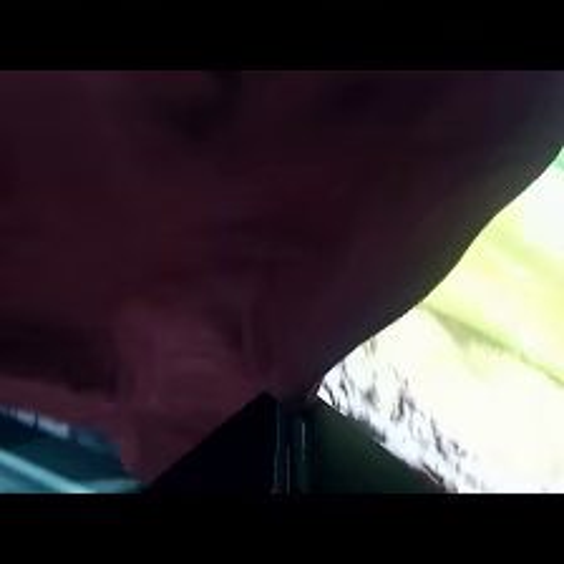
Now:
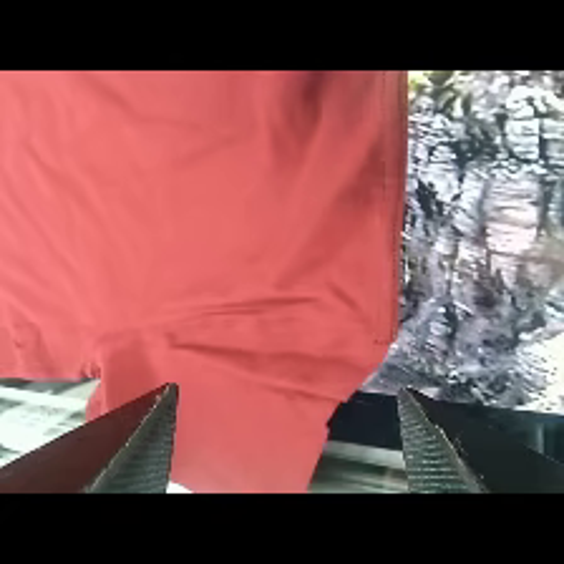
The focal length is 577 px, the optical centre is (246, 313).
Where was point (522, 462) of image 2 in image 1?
on the gripper
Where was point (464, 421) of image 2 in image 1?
on the gripper
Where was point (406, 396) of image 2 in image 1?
on the gripper
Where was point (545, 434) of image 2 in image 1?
out of view
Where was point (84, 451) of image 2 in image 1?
on the gripper
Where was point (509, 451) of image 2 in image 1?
on the gripper
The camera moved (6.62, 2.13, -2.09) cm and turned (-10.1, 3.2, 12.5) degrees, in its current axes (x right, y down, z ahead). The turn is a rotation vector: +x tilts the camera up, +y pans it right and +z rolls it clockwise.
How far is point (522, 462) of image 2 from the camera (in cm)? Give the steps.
Match in image 1: it moves with the camera, so can't triangulate
Estimated depth ≈ 11.3 cm
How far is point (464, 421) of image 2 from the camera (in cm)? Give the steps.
Match in image 1: it moves with the camera, so can't triangulate
Estimated depth ≈ 13.7 cm
